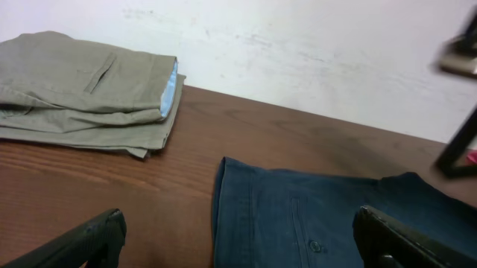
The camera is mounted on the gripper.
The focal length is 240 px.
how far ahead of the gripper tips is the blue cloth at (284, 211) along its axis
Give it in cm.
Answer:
Estimated 18.2 cm.
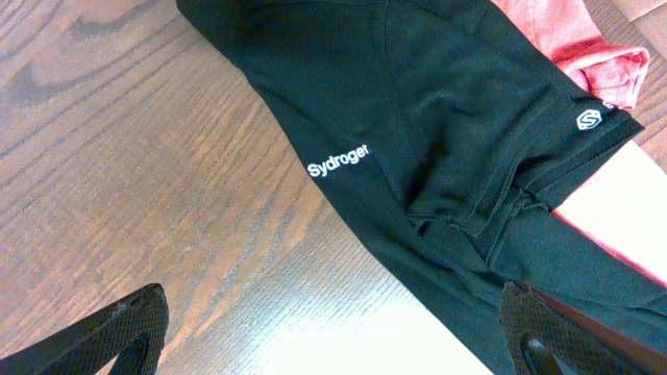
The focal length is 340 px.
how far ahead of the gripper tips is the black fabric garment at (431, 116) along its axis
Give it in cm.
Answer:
Estimated 22.4 cm.
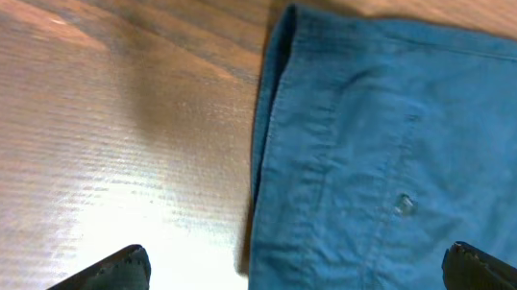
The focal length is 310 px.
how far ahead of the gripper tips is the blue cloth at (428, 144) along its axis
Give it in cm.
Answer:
Estimated 17.5 cm.
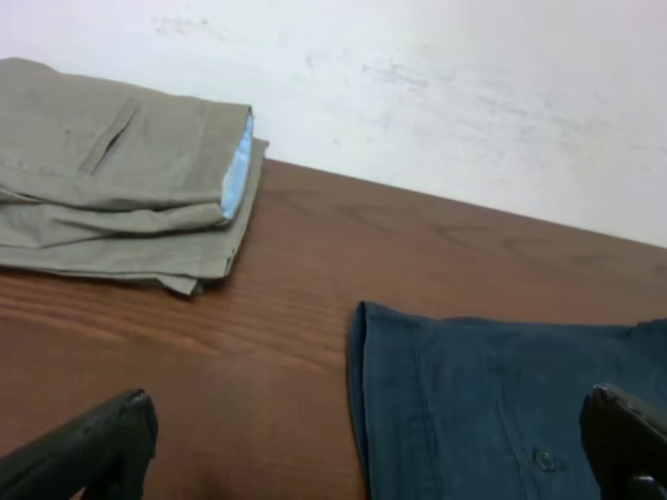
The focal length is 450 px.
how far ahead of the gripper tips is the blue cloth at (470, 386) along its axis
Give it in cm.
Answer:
Estimated 18.6 cm.
